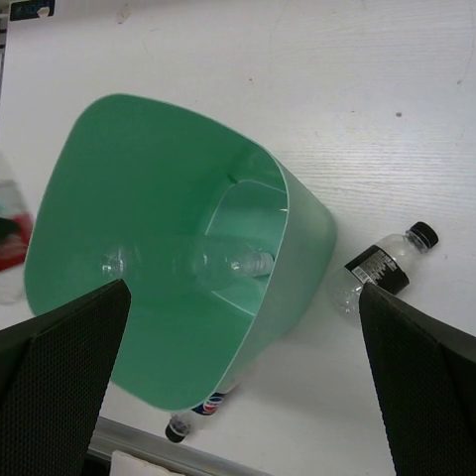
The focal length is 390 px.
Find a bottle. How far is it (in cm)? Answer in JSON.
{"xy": [388, 263], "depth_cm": 41.0}
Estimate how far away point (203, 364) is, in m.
0.35
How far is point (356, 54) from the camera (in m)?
0.48
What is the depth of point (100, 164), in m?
0.35
